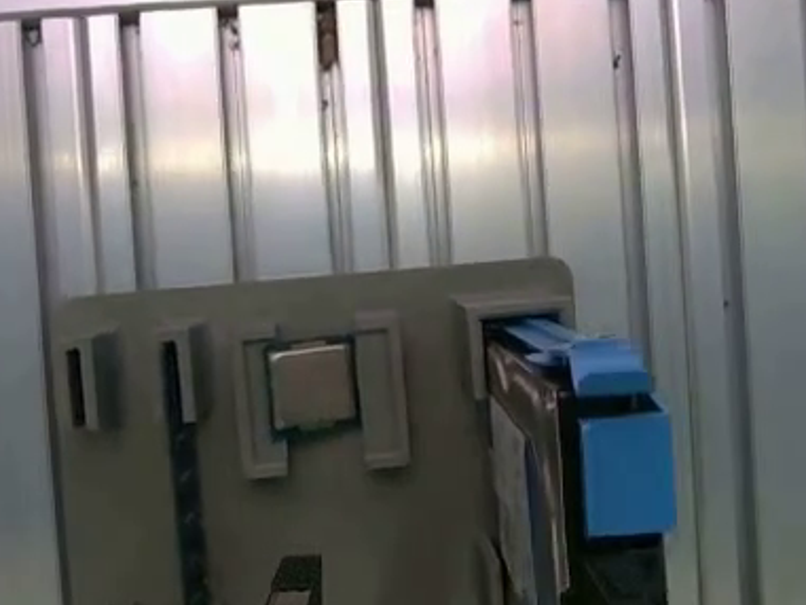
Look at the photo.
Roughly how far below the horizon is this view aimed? 87°
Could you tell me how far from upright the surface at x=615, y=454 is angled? 87°
